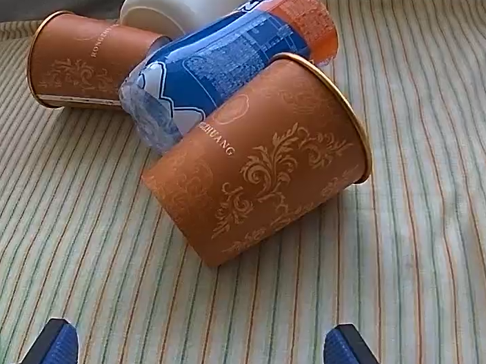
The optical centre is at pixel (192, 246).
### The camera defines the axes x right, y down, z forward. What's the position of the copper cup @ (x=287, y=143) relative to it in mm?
(35, -30, 161)

